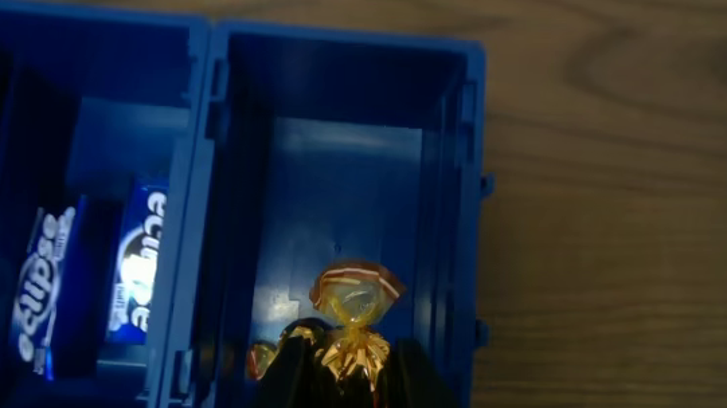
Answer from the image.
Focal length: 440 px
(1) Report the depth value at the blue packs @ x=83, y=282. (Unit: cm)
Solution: ~18.9 cm
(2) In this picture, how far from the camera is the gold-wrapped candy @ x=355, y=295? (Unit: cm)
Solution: ~9.4 cm
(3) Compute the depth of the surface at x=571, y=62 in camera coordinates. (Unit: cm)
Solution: ~25.5 cm
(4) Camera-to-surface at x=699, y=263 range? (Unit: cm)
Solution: ~24.1 cm
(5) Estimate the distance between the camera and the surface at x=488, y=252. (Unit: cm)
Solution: ~23.4 cm
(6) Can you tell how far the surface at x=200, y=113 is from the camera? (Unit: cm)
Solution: ~15.1 cm
